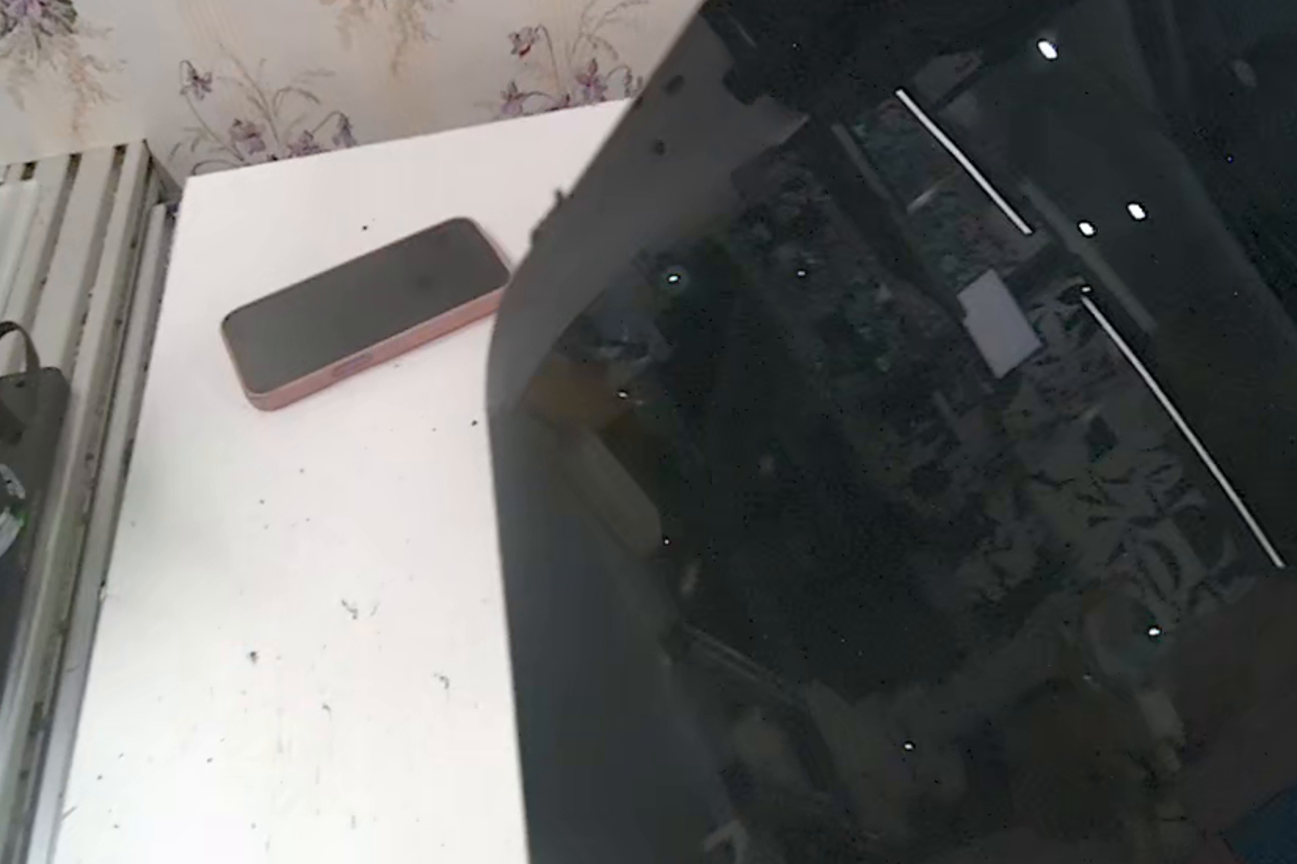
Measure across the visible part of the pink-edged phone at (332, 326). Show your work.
Physical size ~ 14.9 cm
Edges: (234, 368), (501, 254)
Apparent size = sqrt((501 - 234)**2 + (368 - 254)**2) = 290 px
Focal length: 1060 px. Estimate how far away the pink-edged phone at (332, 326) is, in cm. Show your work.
Depth = focal length * physical size / apparent size = 1060 * 14.9 / 290 = 54.5 cm
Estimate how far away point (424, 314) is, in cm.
54.9
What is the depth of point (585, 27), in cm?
71.7
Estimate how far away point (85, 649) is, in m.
0.454
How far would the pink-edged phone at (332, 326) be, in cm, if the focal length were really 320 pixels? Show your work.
Depth = focal length * physical size / apparent size = 320 * 14.9 / 290 = 16.4 cm
